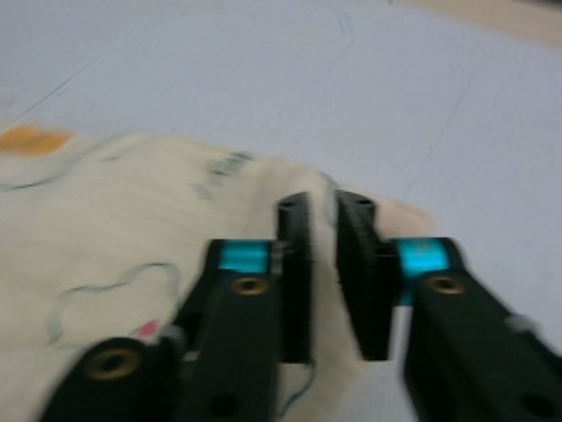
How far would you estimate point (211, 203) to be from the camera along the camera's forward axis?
0.15 m

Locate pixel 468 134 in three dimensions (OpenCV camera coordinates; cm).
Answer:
(9.2, -3.8, 18.7)

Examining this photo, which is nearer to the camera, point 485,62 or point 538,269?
point 538,269

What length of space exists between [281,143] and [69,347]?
0.410ft

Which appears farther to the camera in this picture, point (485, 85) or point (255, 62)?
point (255, 62)

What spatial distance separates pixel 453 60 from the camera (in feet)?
0.71

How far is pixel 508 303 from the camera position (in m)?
0.14

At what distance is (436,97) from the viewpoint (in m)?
0.20

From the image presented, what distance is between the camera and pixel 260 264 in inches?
2.97

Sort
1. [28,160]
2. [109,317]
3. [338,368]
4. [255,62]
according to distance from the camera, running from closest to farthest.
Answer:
[338,368]
[109,317]
[28,160]
[255,62]

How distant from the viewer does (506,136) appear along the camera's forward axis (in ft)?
0.61

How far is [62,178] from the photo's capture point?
0.19 m

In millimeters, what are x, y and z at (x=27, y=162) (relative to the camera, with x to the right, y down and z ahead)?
(-131, -25, 196)

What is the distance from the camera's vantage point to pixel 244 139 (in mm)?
194

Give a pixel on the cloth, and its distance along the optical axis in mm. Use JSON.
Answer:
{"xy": [85, 264], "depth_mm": 135}

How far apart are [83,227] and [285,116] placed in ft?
0.36

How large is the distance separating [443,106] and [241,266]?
167 mm

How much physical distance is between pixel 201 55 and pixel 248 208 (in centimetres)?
13.1
